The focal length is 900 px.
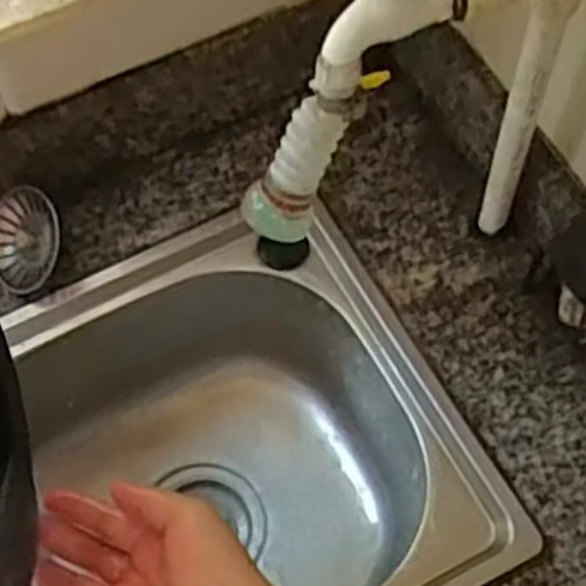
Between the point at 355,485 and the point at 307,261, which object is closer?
the point at 307,261

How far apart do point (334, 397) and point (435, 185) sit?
7.63 inches

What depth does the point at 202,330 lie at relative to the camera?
2.432 ft

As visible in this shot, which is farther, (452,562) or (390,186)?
(390,186)

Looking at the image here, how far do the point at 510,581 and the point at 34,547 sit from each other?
0.300 metres

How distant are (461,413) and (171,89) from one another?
0.313 metres

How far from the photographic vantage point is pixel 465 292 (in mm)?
664

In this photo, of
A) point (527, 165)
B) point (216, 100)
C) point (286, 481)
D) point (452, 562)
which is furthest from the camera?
point (286, 481)

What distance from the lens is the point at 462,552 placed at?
581 millimetres

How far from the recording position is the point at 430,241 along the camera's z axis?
2.244 feet

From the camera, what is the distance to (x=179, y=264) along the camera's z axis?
694mm

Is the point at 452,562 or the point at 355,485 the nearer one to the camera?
the point at 452,562

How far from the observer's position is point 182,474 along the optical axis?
0.785 meters

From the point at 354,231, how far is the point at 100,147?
0.652 feet

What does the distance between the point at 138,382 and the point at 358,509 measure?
0.215 m

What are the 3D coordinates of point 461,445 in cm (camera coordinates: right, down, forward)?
(11.5, 10.4, 61.1)

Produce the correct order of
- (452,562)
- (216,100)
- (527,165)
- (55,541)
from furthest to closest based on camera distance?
(216,100) > (527,165) > (452,562) > (55,541)

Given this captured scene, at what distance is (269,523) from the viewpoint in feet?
2.509

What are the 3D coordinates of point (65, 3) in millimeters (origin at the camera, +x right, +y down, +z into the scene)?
(-148, -187, 603)

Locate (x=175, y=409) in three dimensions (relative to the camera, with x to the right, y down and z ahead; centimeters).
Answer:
(-10.6, 10.5, 80.4)

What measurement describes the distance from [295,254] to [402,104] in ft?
0.515

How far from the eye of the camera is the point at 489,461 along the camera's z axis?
0.605 meters

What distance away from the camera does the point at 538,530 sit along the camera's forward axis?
581 mm
